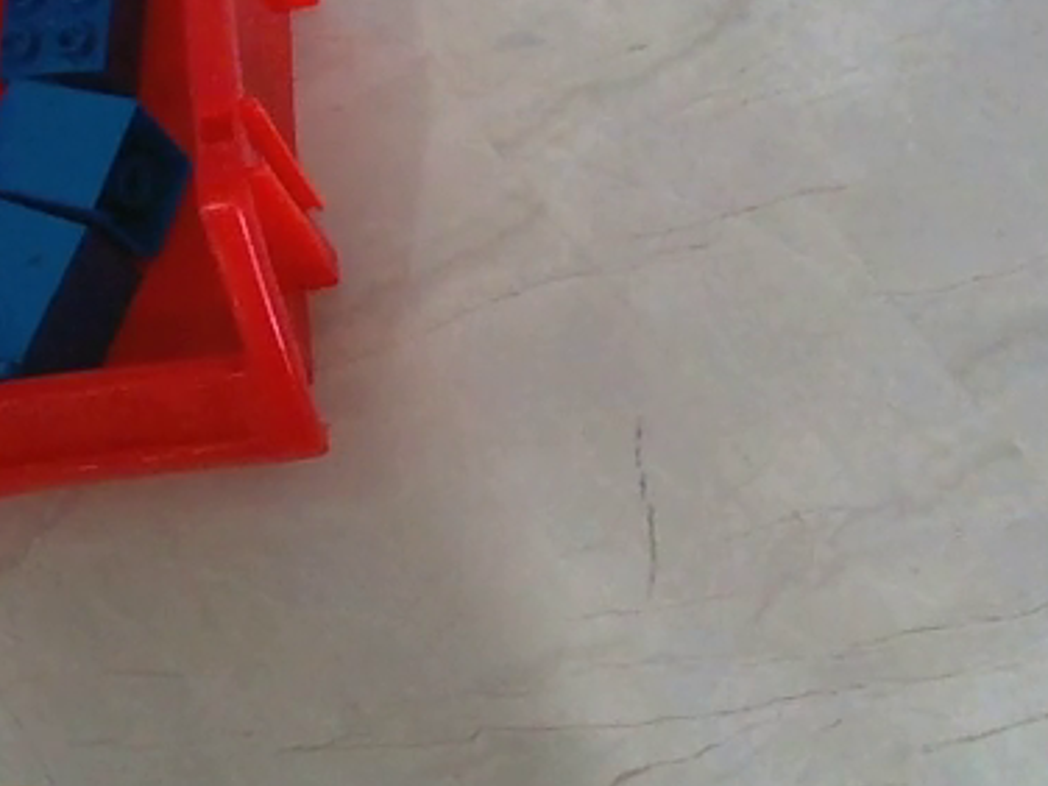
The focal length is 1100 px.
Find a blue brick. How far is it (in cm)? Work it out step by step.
Pixel: (71, 151)
Edges: (63, 212), (111, 96)
Apparent span = sqrt((111 - 63)^2 + (212 - 96)^2) = 126 px
Actual span ≈ 3.3 cm
Distance from the camera = focal length * actual span / apparent span = 1100 * 3.3 / 126 = 28.8 cm
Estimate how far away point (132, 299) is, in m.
0.299
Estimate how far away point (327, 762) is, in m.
0.267
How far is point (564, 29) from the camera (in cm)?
31.4
